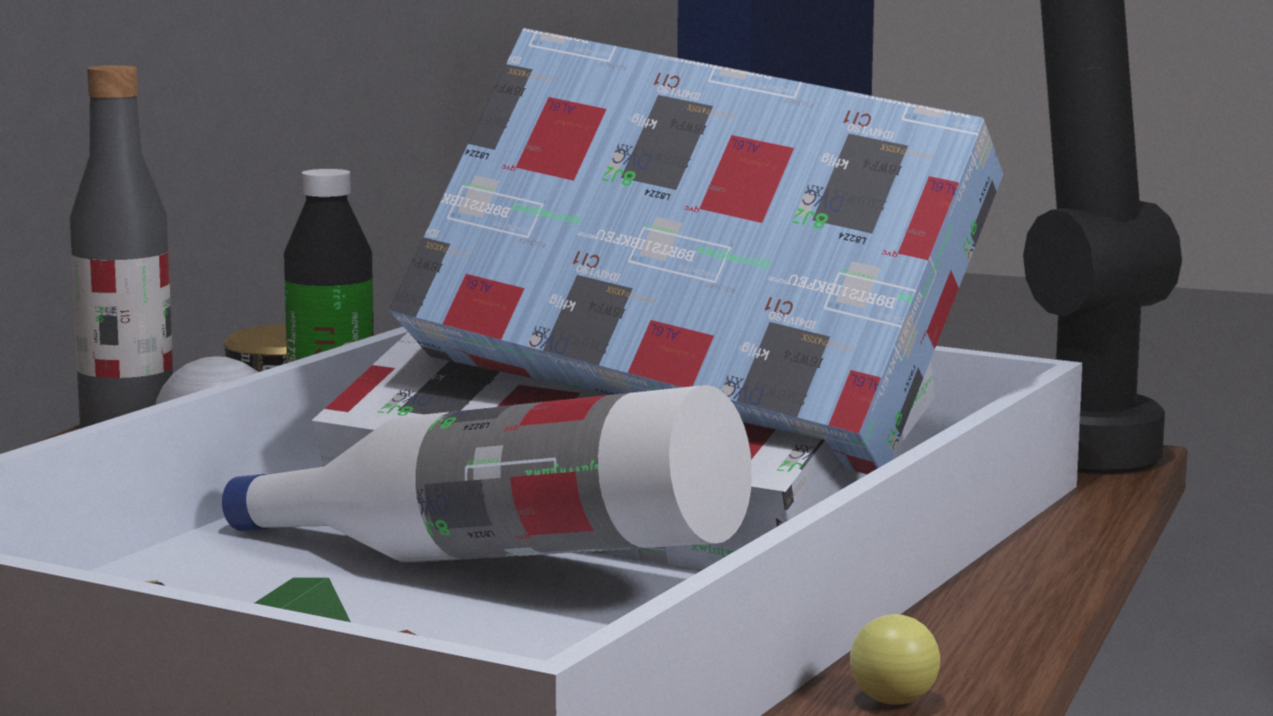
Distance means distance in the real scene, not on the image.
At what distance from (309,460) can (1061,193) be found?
47.5 cm

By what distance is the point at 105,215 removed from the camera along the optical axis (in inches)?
58.48

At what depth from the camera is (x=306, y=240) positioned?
58.78 inches

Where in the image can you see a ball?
[895, 659]

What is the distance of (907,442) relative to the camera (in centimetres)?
145.3

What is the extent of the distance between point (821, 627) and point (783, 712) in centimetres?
6.0

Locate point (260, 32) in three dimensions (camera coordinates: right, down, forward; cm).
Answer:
(-69.1, -59.9, 441.3)

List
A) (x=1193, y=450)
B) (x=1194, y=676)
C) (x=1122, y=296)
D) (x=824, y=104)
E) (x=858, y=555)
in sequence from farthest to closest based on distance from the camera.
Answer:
(x=1193, y=450) → (x=1194, y=676) → (x=1122, y=296) → (x=824, y=104) → (x=858, y=555)

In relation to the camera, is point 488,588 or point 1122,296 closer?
point 488,588

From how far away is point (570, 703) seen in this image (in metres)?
0.90

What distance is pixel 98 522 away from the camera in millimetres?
1245

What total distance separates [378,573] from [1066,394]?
41.5 cm

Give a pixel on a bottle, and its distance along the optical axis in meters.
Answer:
[118,261], 1.490 meters

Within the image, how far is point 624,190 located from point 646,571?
0.21 metres

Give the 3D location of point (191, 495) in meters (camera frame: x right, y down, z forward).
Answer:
(-0.243, 0.075, 1.310)

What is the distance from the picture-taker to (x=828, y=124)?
1.29m

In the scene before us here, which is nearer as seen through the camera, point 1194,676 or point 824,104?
point 824,104

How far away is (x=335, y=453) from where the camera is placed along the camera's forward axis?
52.54 inches

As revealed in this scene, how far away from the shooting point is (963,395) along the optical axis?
56.29 inches
